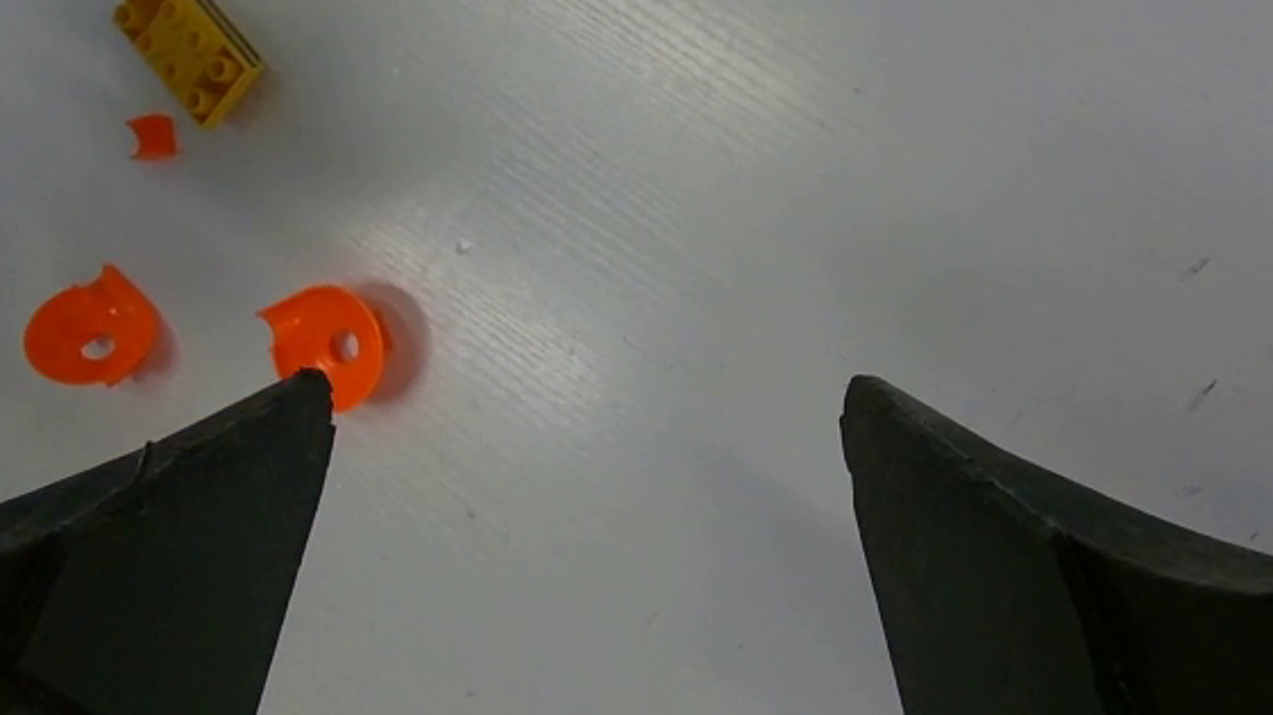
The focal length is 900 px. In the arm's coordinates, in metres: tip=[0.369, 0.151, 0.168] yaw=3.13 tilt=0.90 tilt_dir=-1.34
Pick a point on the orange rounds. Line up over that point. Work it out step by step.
Orange rounds: pixel (332, 341)
Where the gripper would land: (745, 335)
Gap right in the image ~ -0.157 m
Gap up in the image ~ -0.005 m
Image right, in the arm's axes = (cos(yaw), sin(yaw)) = (cos(3.13), sin(3.13)) = (-1.000, 0.012)
Image up, in the arm's axes = (-sin(yaw), cos(yaw)) = (-0.012, -1.000)
Move = gap right * image right + gap up * image up = -0.157 * (-1.000, 0.012) + (-0.005) * (-0.012, -1.000) = (0.157, 0.003) m
Target = tip + move = (0.369, 0.151) + (0.157, 0.003) = (0.526, 0.154) m
Distance to move = sqrt(0.157**2 + 0.003**2) = 0.157 m
Lined up before the move (within 0.02 m)? 0.157 >= 0.02, so no
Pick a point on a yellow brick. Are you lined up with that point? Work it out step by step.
Yellow brick: pixel (189, 41)
Where the gripper would land: (745, 335)
Gap right in the image ~ -0.207 m
Gap up in the image ~ 0.110 m
Image right, in the arm's axes = (cos(yaw), sin(yaw)) = (cos(3.13), sin(3.13)) = (-1.000, 0.012)
Image up, in the arm's axes = (-sin(yaw), cos(yaw)) = (-0.012, -1.000)
Move = gap right * image right + gap up * image up = -0.207 * (-1.000, 0.012) + 0.110 * (-0.012, -1.000) = (0.206, -0.112) m
Target = tip + move = (0.369, 0.151) + (0.206, -0.112) = (0.575, 0.039) m
Distance to move = sqrt(0.206**2 + (-0.112)**2) = 0.234 m
Lined up (within 0.02 m)? 0.234 >= 0.02, so no
